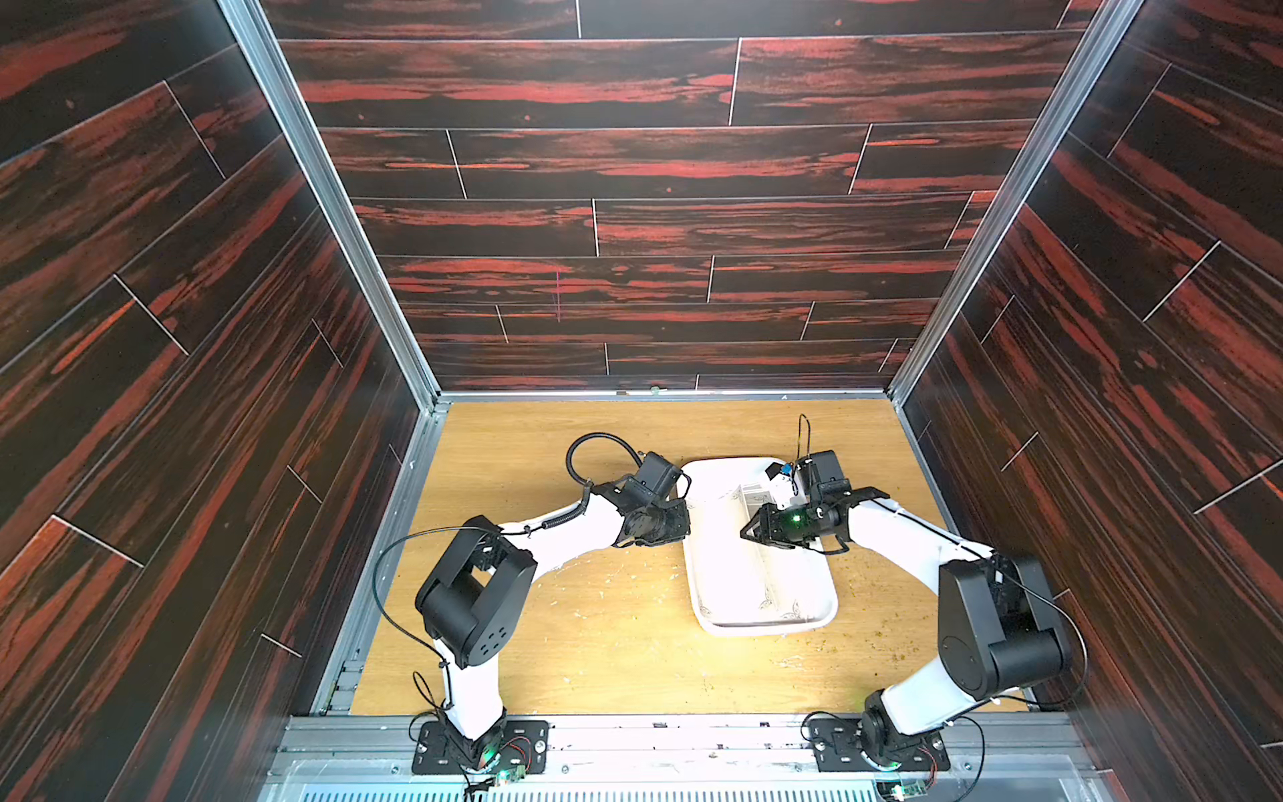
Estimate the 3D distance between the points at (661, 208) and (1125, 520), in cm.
84.6
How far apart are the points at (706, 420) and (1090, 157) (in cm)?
76.6
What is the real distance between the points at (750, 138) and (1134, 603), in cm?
87.4
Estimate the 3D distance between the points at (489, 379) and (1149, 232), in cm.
119.3
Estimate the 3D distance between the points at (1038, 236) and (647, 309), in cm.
70.2
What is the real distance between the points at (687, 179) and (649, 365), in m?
0.445
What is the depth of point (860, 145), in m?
0.807
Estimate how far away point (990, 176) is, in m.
0.853
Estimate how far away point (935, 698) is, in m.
0.558
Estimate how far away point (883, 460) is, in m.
1.107
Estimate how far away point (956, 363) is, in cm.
103.6
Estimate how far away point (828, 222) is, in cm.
90.5
